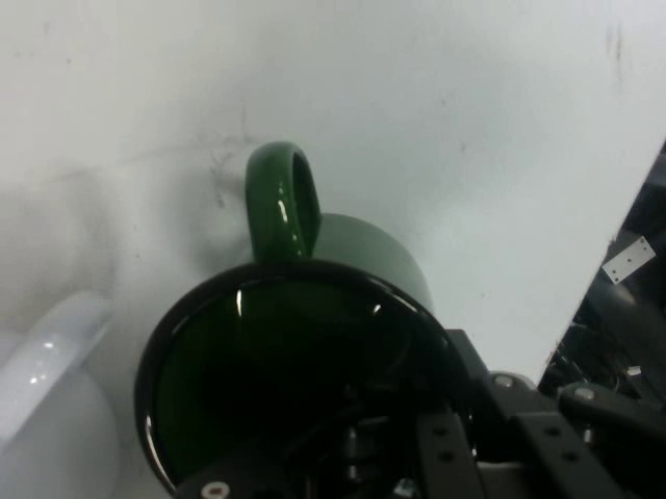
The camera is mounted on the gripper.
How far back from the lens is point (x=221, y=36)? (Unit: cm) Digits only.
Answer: 24.5
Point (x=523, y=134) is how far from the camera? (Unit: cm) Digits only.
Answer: 25.4
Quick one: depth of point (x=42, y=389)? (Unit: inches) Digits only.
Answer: 7.5
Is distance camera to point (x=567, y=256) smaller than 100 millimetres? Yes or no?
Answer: No
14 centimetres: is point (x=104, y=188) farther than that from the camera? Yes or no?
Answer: Yes
